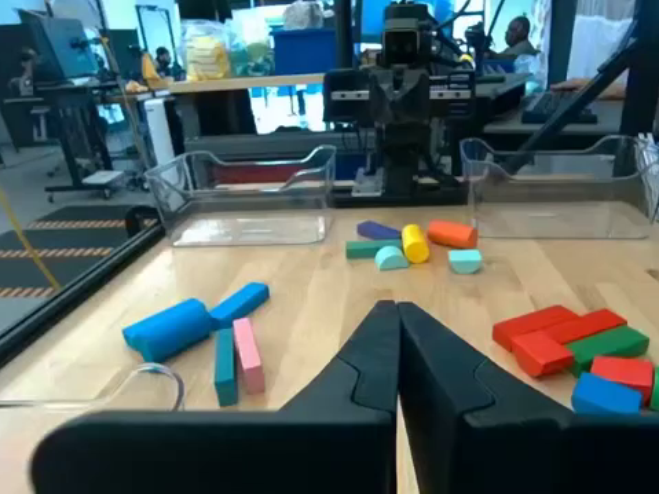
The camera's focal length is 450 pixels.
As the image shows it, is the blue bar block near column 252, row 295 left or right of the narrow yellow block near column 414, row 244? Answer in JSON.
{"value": "left"}
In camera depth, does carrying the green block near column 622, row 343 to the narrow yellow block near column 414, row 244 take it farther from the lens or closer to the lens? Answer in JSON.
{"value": "farther"}
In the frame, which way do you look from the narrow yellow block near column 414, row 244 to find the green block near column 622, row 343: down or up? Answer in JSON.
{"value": "down"}
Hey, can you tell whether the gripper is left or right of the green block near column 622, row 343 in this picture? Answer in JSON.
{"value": "left"}
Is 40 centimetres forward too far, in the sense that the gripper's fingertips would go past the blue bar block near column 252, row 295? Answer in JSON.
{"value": true}
